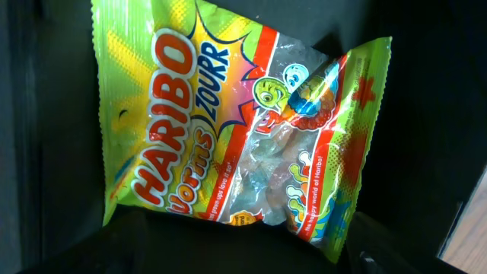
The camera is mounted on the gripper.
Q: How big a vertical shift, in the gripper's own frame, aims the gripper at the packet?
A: up 15 mm
